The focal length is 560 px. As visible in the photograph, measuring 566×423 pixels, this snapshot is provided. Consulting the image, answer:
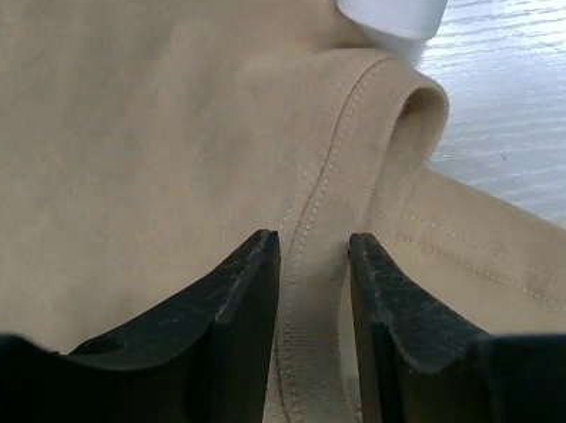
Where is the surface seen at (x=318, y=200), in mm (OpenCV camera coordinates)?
(10, -3, 152)

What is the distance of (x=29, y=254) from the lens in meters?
0.155

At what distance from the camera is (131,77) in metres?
0.160

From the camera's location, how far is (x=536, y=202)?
0.542ft

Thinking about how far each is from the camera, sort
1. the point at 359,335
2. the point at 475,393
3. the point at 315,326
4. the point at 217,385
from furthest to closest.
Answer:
the point at 315,326, the point at 359,335, the point at 217,385, the point at 475,393

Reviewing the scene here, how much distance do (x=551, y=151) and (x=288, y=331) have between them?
3.77 inches

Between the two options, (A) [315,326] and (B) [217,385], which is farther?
(A) [315,326]

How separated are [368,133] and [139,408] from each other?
0.109 meters

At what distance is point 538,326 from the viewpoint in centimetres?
16.3

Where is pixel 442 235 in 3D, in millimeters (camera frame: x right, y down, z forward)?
(47, 7, 162)

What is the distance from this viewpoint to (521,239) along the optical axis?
16.1cm

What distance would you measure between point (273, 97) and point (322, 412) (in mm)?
88

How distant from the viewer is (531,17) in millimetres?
162

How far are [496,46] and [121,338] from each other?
0.139m

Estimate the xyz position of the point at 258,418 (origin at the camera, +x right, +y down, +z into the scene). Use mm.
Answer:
(-5, 43, 120)

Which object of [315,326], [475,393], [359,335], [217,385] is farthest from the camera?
[315,326]

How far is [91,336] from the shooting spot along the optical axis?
157 mm

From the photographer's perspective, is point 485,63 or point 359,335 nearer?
point 359,335

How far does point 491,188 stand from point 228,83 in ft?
0.279

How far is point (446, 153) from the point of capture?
0.548 feet

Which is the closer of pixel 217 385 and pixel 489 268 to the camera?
pixel 217 385

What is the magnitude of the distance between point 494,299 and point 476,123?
0.177 ft

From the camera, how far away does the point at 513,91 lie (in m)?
0.164
